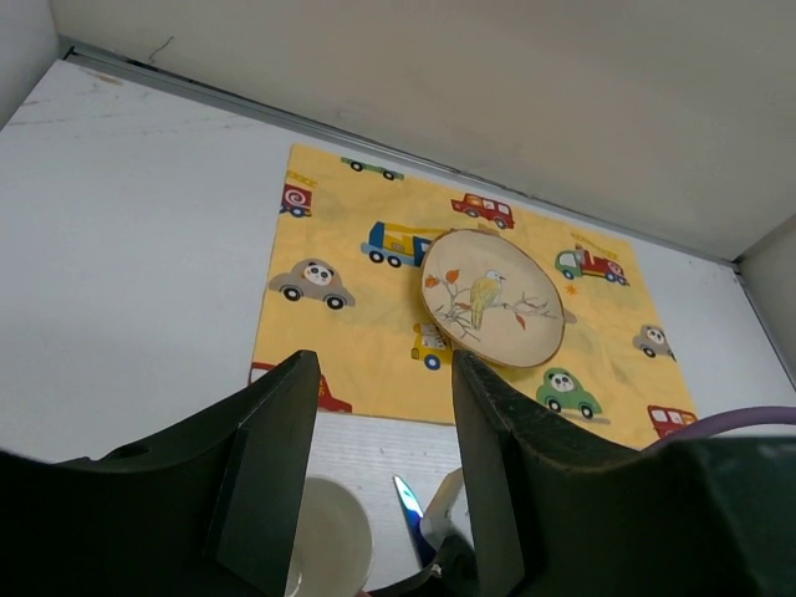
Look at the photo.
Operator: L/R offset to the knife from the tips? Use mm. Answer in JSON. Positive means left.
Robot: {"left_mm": -9}
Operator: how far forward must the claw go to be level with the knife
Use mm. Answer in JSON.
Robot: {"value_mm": 58}
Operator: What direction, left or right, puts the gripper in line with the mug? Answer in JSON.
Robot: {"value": "left"}
